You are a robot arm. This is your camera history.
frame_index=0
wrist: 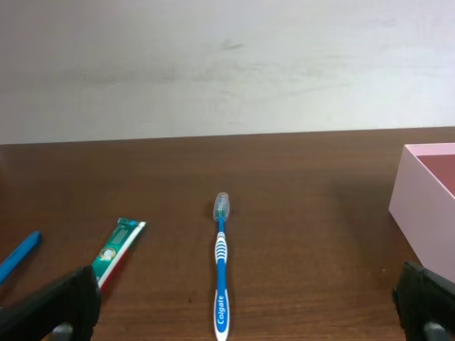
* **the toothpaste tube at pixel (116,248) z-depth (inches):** 13.5
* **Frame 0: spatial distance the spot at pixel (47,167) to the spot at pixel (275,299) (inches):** 18.7
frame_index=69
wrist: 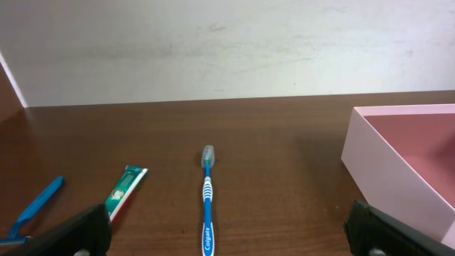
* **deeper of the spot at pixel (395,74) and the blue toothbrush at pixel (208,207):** spot at pixel (395,74)
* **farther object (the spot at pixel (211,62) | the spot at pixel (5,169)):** spot at pixel (211,62)
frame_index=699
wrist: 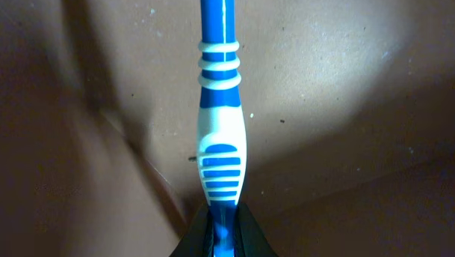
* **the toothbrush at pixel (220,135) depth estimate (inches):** 2.7
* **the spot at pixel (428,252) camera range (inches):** 4.5
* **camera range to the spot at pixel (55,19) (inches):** 4.0
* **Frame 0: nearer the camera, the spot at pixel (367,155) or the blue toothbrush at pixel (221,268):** blue toothbrush at pixel (221,268)
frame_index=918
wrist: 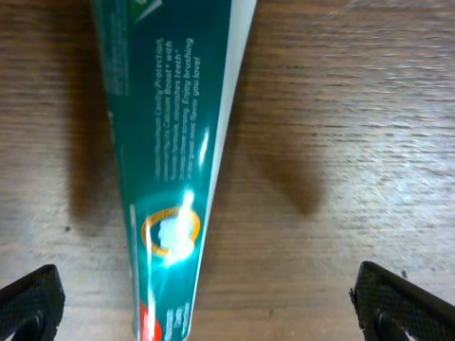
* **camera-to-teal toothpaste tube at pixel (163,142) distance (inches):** 2.5
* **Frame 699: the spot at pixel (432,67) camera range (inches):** 4.5
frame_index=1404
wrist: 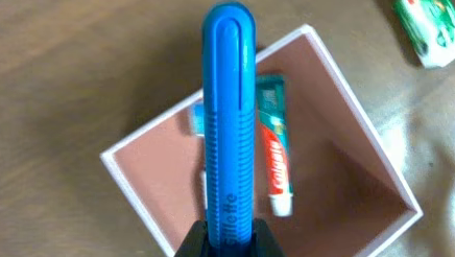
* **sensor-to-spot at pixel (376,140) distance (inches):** 11.3
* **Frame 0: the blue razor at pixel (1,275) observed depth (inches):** 12.9
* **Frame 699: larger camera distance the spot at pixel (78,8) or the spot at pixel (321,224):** spot at pixel (321,224)
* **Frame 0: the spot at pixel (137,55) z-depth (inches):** 22.1
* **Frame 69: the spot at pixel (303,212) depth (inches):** 12.1
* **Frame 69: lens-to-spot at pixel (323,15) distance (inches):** 20.9
